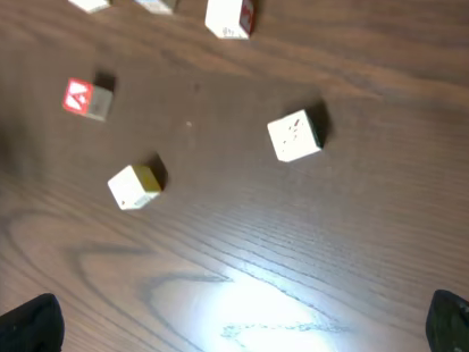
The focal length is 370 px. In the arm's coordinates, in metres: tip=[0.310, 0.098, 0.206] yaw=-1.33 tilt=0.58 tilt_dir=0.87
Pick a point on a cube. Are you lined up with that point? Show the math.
Cube: pixel (294, 140)
Going straight down, the gripper lands at: (334, 241)
Offset right in the picture ≈ -0.026 m
Offset up in the picture ≈ 0.078 m
Picture right, in the arm's axes = (cos(yaw), sin(yaw)) = (cos(-1.33), sin(-1.33)) = (0.238, -0.971)
Picture up, in the arm's axes = (-sin(yaw), cos(yaw)) = (0.971, 0.238)
Move = offset right × picture right + offset up × picture up = -0.026 × (0.238, -0.971) + 0.078 × (0.971, 0.238) = (0.070, 0.044) m
Target = tip + move = (0.310, 0.098) + (0.070, 0.044) = (0.380, 0.142) m
Length of the move = √(0.070² + 0.044²) = 0.083 m
Lined up (within 0.02 m)? 0.083 ≥ 0.02, so no
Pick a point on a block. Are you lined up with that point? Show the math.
Block: pixel (229, 14)
Going straight down, the gripper lands at: (334, 241)
Offset right in the picture ≈ -0.077 m
Offset up in the picture ≈ 0.181 m
Picture right, in the arm's axes = (cos(yaw), sin(yaw)) = (cos(-1.33), sin(-1.33)) = (0.238, -0.971)
Picture up, in the arm's axes = (-sin(yaw), cos(yaw)) = (0.971, 0.238)
Move = offset right × picture right + offset up × picture up = -0.077 × (0.238, -0.971) + 0.181 × (0.971, 0.238) = (0.157, 0.118) m
Target = tip + move = (0.310, 0.098) + (0.157, 0.118) = (0.467, 0.216) m
Length of the move = √(0.157² + 0.118²) = 0.196 m
Lined up (within 0.02 m)? 0.196 ≥ 0.02, so no
